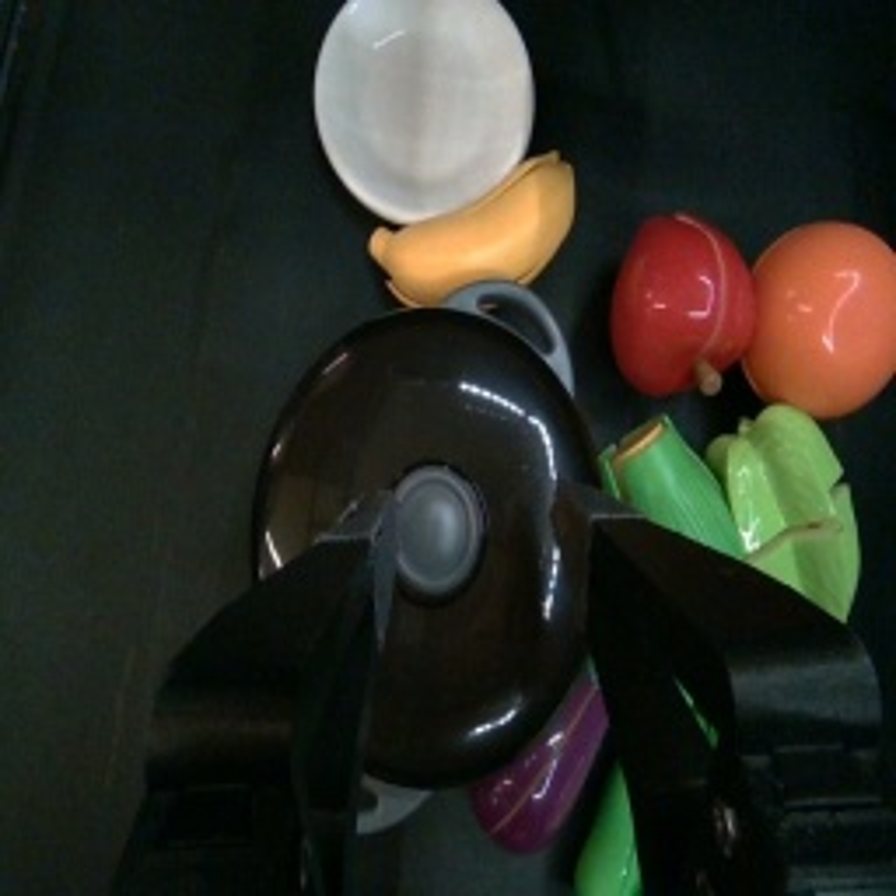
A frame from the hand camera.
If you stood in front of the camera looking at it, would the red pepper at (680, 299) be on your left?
Yes.
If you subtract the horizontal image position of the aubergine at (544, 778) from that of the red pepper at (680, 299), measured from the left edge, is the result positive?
Yes.
